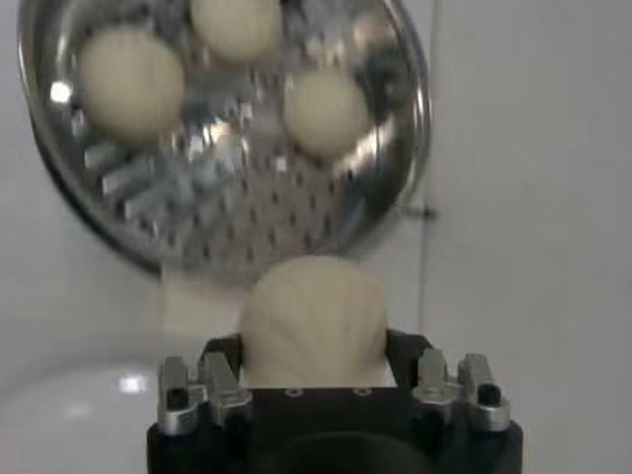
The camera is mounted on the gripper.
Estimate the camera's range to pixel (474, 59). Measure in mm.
623 millimeters
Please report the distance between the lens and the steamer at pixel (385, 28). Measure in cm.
40.8 centimeters
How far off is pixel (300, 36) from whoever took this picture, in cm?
42.8 centimeters
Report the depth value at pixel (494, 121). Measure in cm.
57.5 centimeters
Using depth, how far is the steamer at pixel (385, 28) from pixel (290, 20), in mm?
86 millimeters
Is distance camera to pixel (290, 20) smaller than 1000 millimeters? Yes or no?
yes
